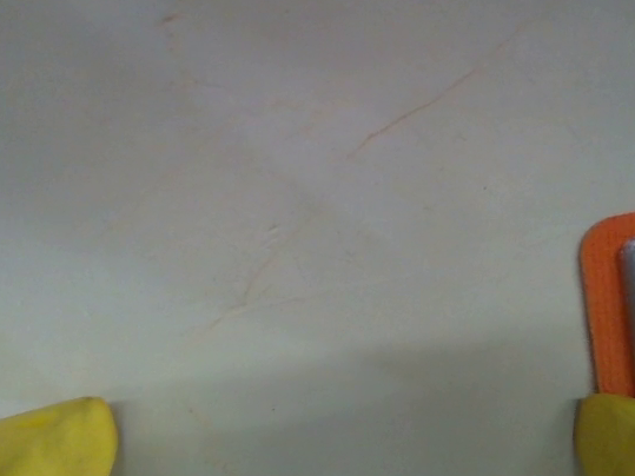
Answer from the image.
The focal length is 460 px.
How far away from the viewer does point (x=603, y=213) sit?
8.7 cm
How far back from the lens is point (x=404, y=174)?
9.0 cm
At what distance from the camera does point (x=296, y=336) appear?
9.4 cm
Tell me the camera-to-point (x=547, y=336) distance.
9.0 cm
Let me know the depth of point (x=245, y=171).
9.2 cm
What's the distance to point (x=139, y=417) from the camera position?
9.7 cm
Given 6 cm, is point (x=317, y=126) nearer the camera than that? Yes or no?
no
